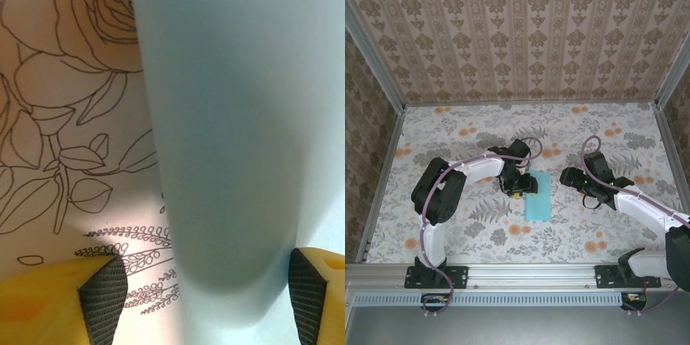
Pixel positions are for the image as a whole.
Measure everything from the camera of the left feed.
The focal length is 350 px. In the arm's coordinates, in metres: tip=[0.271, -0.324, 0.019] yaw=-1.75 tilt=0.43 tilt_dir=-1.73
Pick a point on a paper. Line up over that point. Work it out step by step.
Paper: pixel (292, 80)
Where the gripper would land: (197, 255)
Error right in the image ≈ 0.025 m
Error up in the image ≈ 0.046 m
Image right, in the arm's axes = (cos(yaw), sin(yaw)) = (cos(-1.75), sin(-1.75)) = (-0.178, -0.984)
Image up, in the arm's axes = (-sin(yaw), cos(yaw)) = (0.984, -0.178)
Move = error right · image right + error up · image up = 0.025 · (-0.178, -0.984) + 0.046 · (0.984, -0.178) = (0.041, -0.033) m
Goal = tip + move = (0.271, -0.324) + (0.041, -0.033) = (0.312, -0.357) m
Distance to move = √(0.041² + (-0.033)²) = 0.053 m
Lined up before moving (within 0.02 m)? 0.053 ≥ 0.02, so no
